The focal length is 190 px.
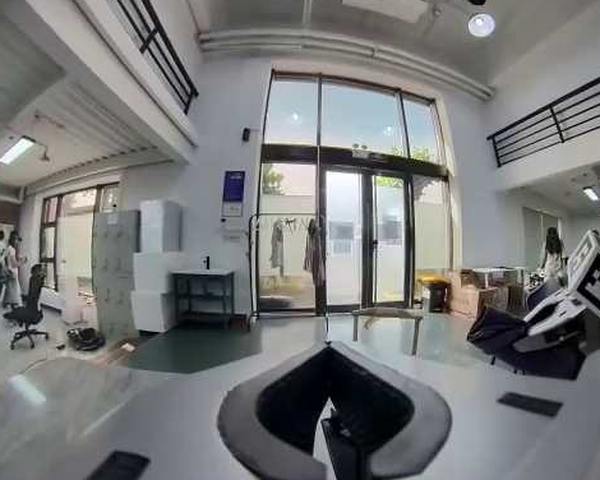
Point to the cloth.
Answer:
(506, 331)

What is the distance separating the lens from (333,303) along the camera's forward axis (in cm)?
283.4

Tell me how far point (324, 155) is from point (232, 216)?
1.671 m

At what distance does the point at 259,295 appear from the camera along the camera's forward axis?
277.4cm

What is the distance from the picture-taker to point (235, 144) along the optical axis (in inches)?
104.38

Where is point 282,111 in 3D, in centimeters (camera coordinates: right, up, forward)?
(-33.6, 216.4, 296.7)

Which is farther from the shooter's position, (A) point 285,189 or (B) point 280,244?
(A) point 285,189

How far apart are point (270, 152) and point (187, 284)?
7.376 ft

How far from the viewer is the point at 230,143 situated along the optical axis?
104.27 inches

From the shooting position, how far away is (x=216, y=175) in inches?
102.78

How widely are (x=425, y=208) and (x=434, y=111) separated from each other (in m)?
2.255

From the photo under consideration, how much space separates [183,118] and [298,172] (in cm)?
177.8

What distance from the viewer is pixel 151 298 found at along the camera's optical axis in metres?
2.010

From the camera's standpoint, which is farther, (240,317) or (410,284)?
(410,284)

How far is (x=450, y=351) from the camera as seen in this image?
54.38 inches

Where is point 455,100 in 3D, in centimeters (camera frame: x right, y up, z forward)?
(318.3, 308.9, 283.8)

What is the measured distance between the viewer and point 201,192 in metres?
2.588

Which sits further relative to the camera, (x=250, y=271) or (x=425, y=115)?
(x=425, y=115)
